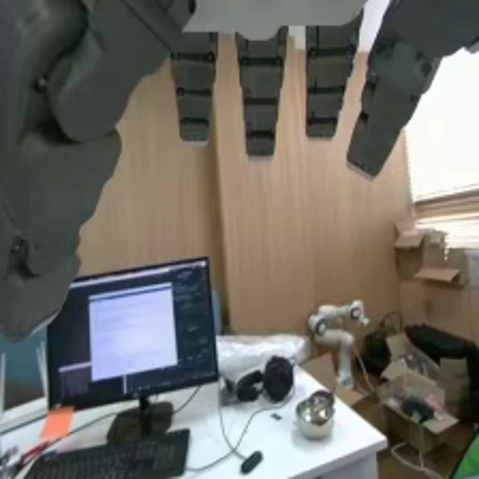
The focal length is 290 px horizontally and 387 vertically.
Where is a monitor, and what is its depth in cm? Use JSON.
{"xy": [133, 334], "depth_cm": 97.2}
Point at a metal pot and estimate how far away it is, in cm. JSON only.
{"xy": [315, 415], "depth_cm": 82.2}
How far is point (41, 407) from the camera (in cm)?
111.6
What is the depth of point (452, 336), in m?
2.165
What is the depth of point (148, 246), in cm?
256.4
